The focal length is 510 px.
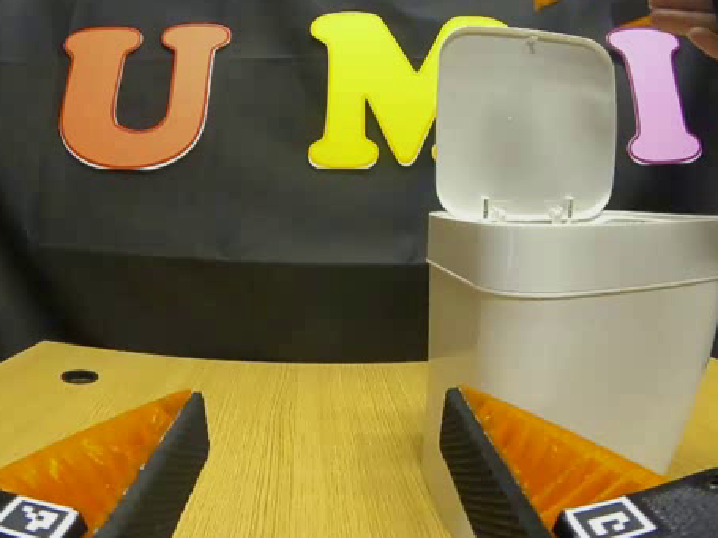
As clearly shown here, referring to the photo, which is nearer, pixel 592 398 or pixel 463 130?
pixel 592 398

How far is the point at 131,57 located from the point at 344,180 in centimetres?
41.8

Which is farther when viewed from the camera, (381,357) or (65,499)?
(381,357)

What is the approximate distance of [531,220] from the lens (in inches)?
16.40

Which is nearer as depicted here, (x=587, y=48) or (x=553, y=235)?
(x=553, y=235)

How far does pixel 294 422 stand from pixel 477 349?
331mm

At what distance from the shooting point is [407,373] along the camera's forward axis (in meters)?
0.720

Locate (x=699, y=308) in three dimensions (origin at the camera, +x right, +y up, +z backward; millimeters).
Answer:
(207, -36, -257)

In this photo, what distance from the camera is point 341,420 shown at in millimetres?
552

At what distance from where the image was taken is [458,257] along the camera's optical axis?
0.309m

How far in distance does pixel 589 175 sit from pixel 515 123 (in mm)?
90

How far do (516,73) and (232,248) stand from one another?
49.2 centimetres

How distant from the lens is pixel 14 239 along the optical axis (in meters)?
0.681

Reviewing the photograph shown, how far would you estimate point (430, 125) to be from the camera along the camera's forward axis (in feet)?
2.425

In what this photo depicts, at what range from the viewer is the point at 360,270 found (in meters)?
0.746

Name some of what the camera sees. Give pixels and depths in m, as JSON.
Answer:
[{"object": "wooden desktop", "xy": [311, 496], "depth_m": 0.385}, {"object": "white garbage bin", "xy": [579, 338], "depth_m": 0.251}]

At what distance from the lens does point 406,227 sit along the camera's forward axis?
0.749 meters

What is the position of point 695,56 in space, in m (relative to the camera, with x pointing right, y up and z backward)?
(0.641, 0.415, -0.710)
